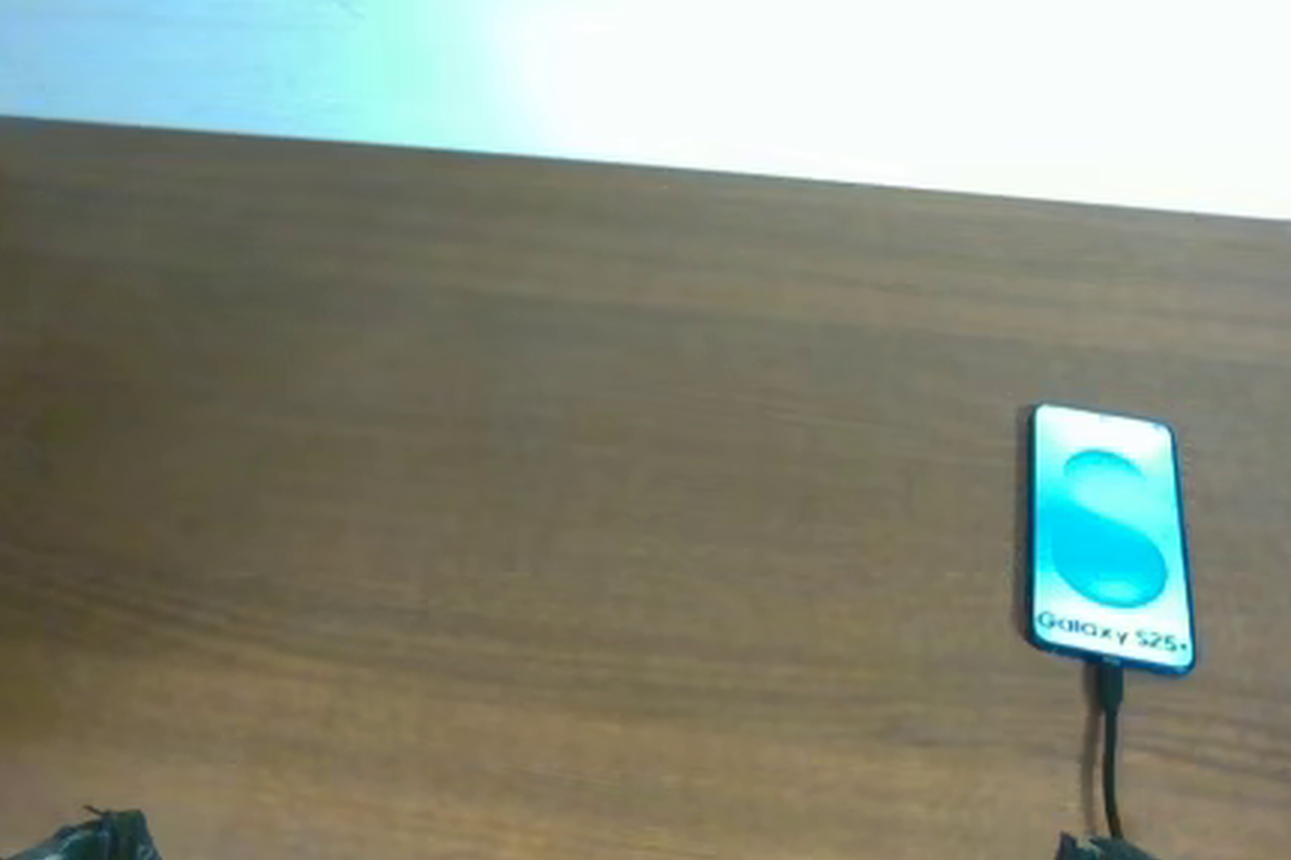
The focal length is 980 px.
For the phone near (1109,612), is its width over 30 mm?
yes
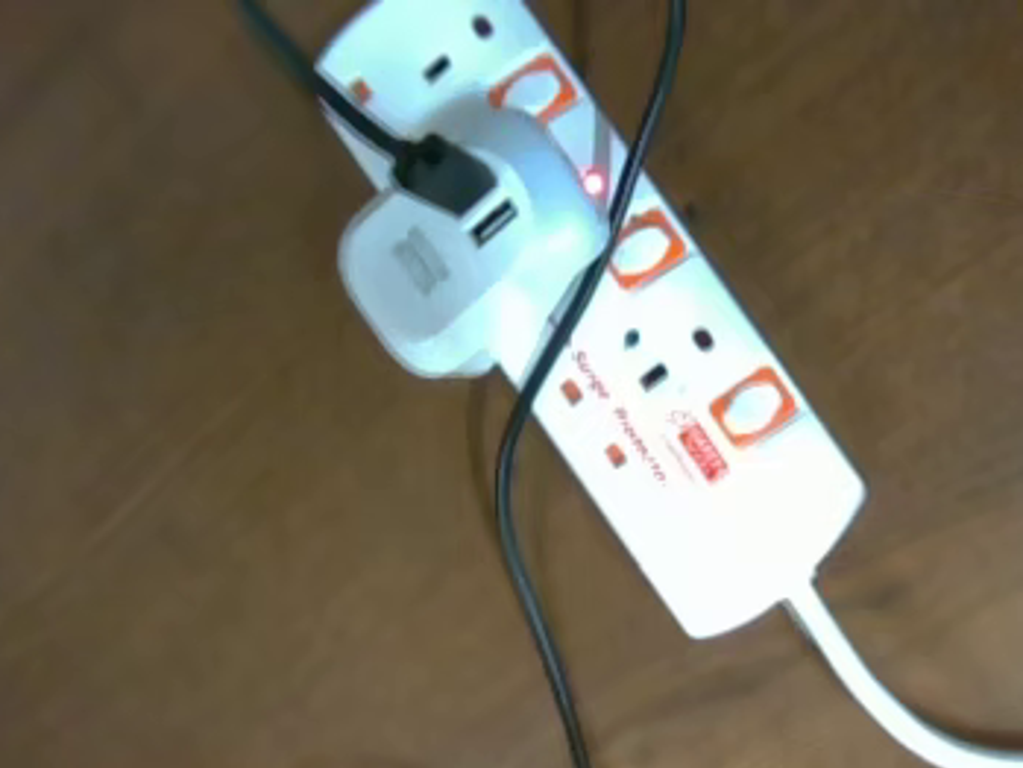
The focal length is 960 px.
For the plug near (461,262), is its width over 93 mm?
no
